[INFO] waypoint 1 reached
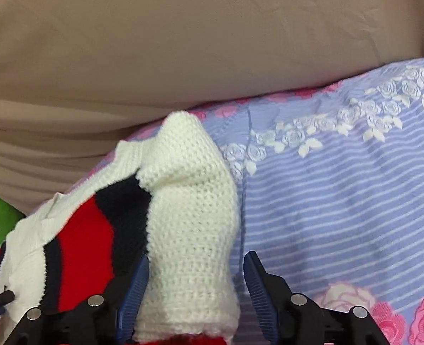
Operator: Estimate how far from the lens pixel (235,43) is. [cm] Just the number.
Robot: 26.6
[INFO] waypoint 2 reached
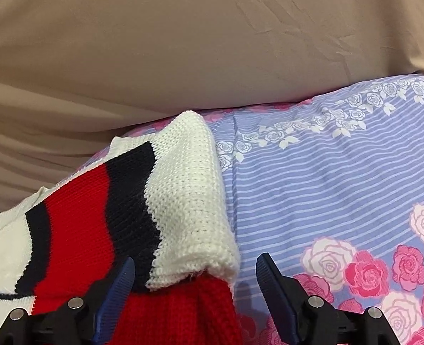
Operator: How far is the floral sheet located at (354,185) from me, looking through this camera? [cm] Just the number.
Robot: 20.7
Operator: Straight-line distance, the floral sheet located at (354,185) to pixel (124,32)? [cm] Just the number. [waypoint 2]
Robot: 37.2
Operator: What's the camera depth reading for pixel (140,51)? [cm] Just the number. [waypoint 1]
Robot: 26.2
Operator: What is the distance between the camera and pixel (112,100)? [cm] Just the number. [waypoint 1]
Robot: 30.9
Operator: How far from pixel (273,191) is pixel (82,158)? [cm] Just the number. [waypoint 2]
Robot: 45.0
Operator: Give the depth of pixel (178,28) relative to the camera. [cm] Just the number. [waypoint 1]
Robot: 24.4
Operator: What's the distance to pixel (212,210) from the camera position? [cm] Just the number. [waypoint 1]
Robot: 14.0
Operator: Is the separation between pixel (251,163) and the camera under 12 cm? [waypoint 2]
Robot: no
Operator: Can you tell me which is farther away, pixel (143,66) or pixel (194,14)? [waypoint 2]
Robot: pixel (143,66)
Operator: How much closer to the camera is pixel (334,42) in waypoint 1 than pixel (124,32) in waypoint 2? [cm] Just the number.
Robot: 4.5
